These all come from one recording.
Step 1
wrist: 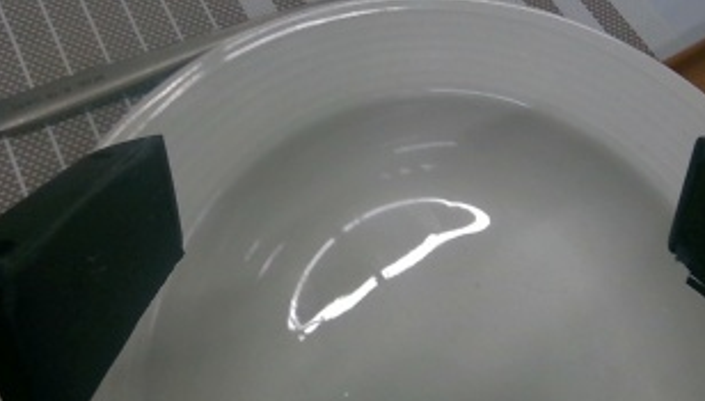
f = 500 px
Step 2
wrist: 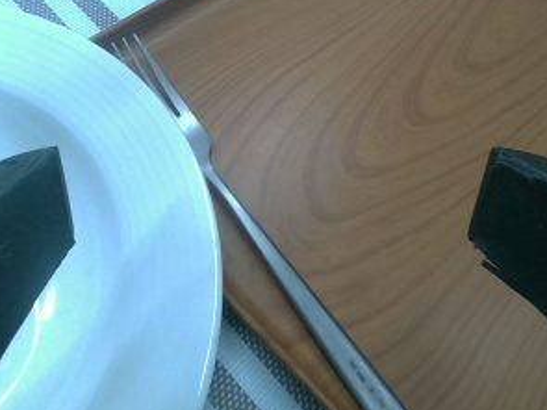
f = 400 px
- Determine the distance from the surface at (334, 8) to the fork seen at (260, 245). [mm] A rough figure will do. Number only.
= 143
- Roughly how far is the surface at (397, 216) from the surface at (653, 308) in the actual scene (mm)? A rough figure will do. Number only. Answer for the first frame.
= 80
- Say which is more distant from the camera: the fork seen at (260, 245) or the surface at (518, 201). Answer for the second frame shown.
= fork seen at (260, 245)
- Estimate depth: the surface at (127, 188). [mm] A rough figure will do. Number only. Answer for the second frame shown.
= 134
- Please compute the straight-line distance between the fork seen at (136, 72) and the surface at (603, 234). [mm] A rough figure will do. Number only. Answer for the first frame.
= 164
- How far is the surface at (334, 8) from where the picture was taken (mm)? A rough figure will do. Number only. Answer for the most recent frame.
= 219
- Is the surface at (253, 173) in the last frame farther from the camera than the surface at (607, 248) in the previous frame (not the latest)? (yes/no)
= Yes
